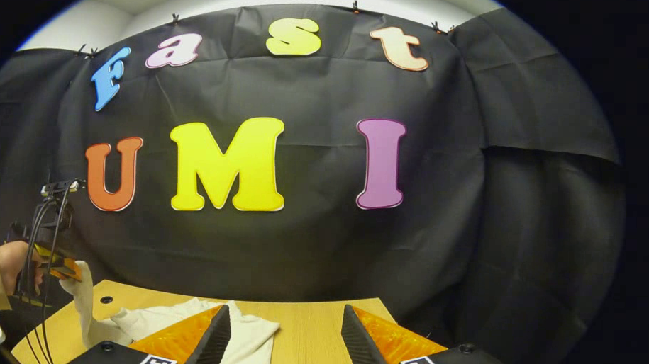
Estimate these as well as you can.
Query: From the camera, how far is the spot at 406,343?
Result: 81 millimeters.
Query: How far is the spot at 405,316 from where the picture was taken?
Result: 716 millimeters.
Query: the depth at the spot at 172,294?
Result: 555 millimeters.
Query: Which sits in front relative to the camera, the spot at 461,265 or the spot at 135,106?
Result: The spot at 135,106.
